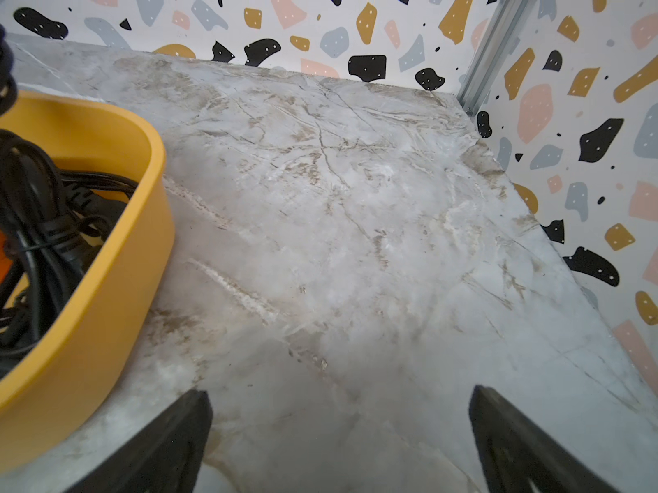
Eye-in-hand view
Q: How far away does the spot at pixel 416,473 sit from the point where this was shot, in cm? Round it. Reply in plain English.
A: That's 13 cm.
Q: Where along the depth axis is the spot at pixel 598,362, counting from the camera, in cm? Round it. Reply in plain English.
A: I'd say 18 cm.
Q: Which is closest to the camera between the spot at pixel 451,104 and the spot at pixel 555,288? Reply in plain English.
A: The spot at pixel 555,288 is closer.
